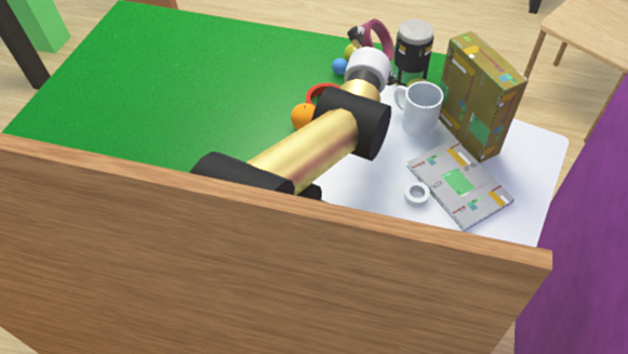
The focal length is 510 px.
The estimated depth of point (336,187) from the camera is 1.05m.
The estimated depth of the mug at (419,116) from the camera is 1.07m.
The estimated depth of the jar at (412,51) from the camera is 1.12m.
The estimated depth of the book at (459,184) from the camera is 1.03m.
The estimated depth of point (524,112) from the camera is 2.43m.
